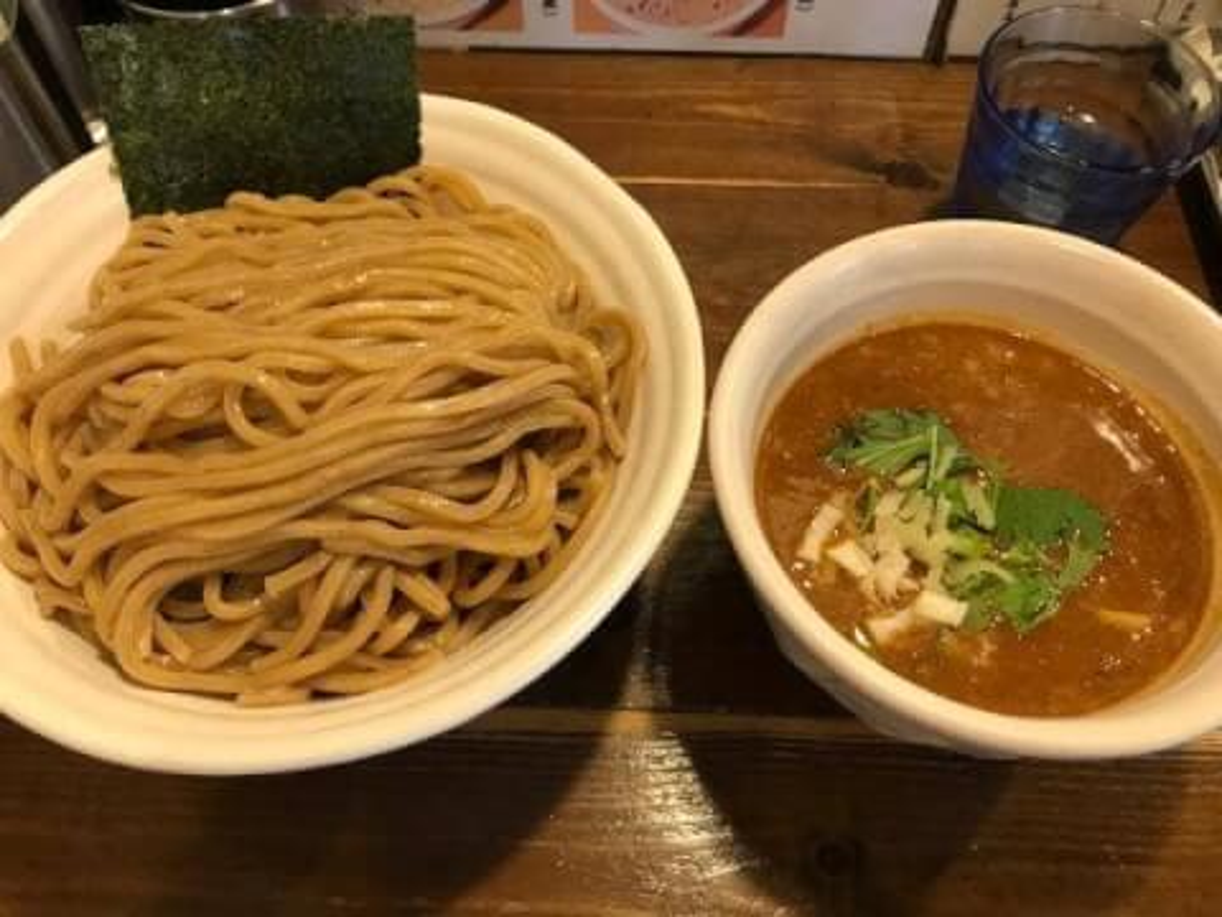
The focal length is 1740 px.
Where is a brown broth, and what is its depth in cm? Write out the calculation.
Pixel: (1037, 449)
Endpoints: (808, 373), (1190, 638)
Size in pixels = sqrt((1190 - 808)^2 + (638 - 373)^2) = 465 px
Actual size ≈ 12.8 cm
Distance = focal length * actual size / size in pixels = 1740 * 12.8 / 465 = 47.9 cm
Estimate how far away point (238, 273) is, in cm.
48.2
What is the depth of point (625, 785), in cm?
49.0
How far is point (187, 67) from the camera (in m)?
0.500
